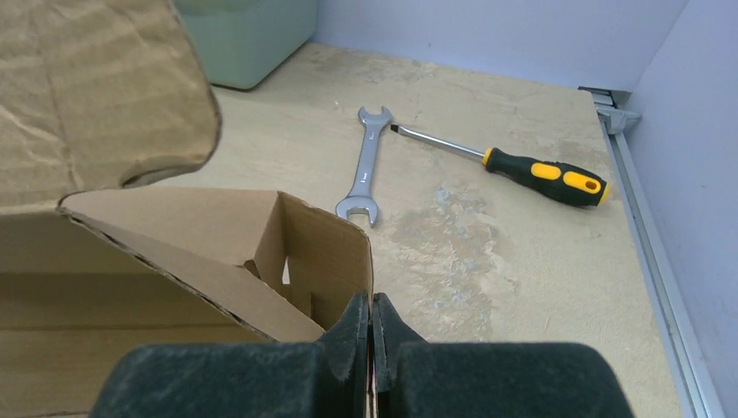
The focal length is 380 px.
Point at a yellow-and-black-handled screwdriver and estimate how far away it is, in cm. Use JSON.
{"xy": [560, 180], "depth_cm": 30.7}
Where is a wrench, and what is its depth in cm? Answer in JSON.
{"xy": [357, 204], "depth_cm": 29.9}
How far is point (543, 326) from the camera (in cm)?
24.1
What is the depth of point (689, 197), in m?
0.32
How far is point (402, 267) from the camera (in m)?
0.27
